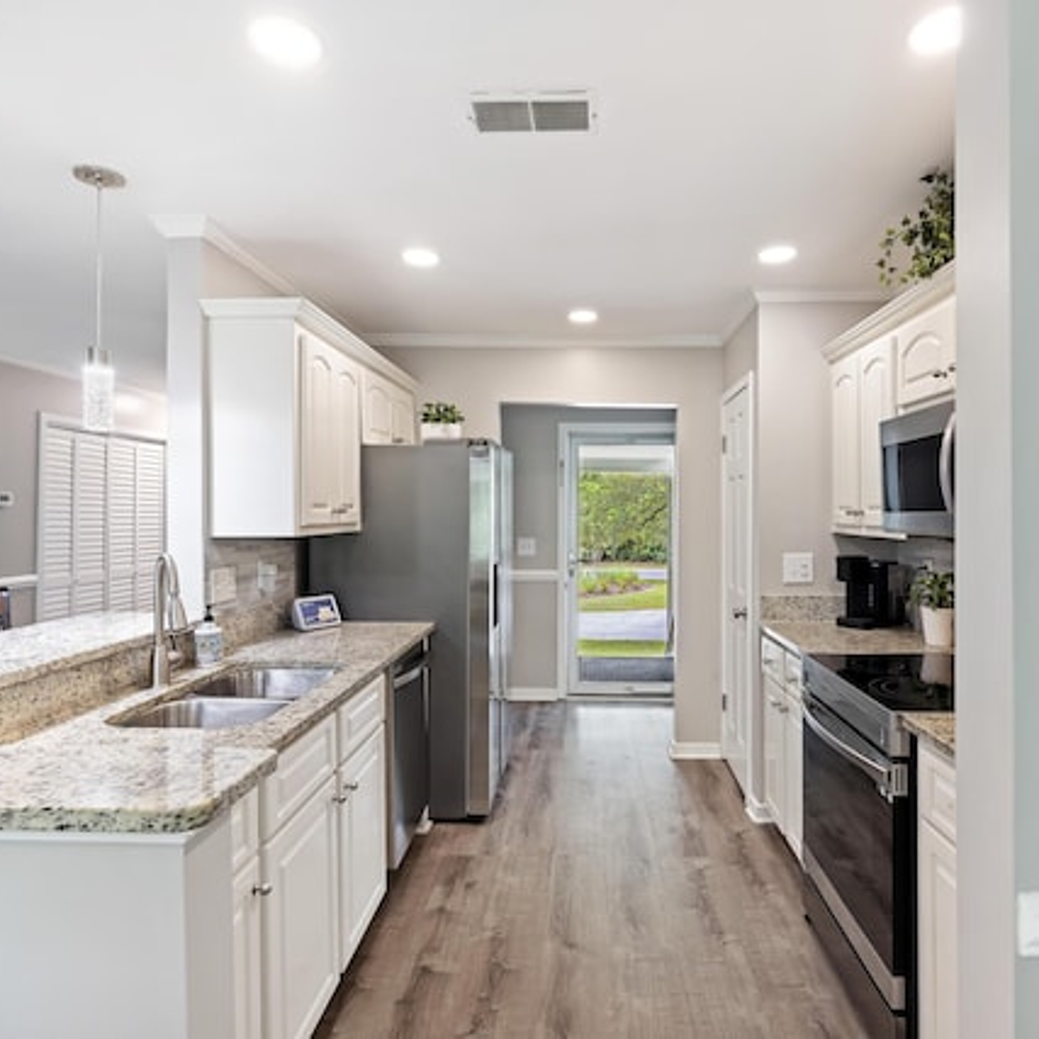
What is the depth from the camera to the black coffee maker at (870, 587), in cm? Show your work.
Opposite edges: (868, 556), (868, 628)
Physical size across the view ≈ 30.7 cm
Apparent size = 628 - 556 = 72 px
Focal length ≈ 770 px
Depth = focal length × physical size / apparent size = 770 × 30.7 / 72 = 328.3 cm
